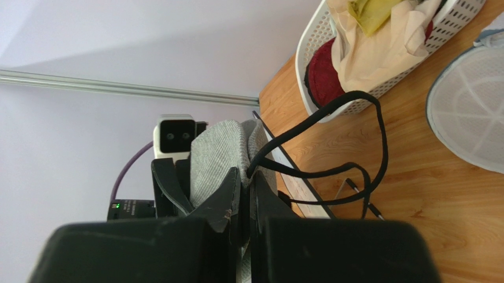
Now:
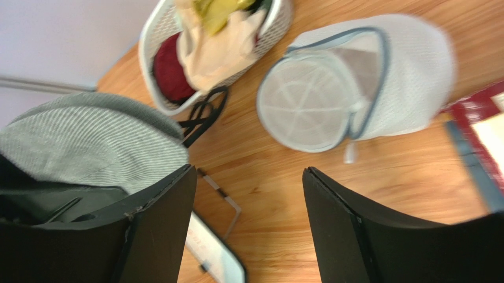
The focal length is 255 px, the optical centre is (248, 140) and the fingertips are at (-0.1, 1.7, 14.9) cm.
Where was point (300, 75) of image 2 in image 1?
[500, 69]
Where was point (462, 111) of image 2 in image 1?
out of view
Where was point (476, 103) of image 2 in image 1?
out of view
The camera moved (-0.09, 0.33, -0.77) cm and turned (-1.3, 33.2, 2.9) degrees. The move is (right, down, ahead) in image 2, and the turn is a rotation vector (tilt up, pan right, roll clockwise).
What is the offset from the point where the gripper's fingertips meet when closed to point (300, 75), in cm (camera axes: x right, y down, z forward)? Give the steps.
Same point in image 1: (500, 69)
Lens distortion: small
With the camera's turn undone = (500, 69) rotated by (1.3, -33.2, -2.9) degrees = (298, 77)
Disparity in x = 298 - 300 = -2 px, too small to triangulate
Depth ≈ 36.5 cm
Right of the camera = (x - centre x) * depth / focal length = (300 - 248) * 36.5 / 255 = 7.4 cm
Down from the camera = (y - centre y) * depth / focal length = (75 - 140) * 36.5 / 255 = -9.3 cm
Offset = (right, down, depth) - fingertips = (7.4, -9.3, 36.5) - (-0.1, 1.7, 14.9) = (7.5, -11.0, 21.6) cm
Between the fingers? no
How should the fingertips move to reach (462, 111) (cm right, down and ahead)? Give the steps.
Same point in image 1: out of view, so can't triangulate
Depth ≈ 24.1 cm
Right of the camera ≈ 20.5 cm
Down from the camera ≈ -2.8 cm
Offset = (right, down, depth) - fingertips = (20.5, -2.8, 24.1) - (-0.1, 1.7, 14.9) = (20.6, -4.5, 9.2) cm
Between the fingers? no
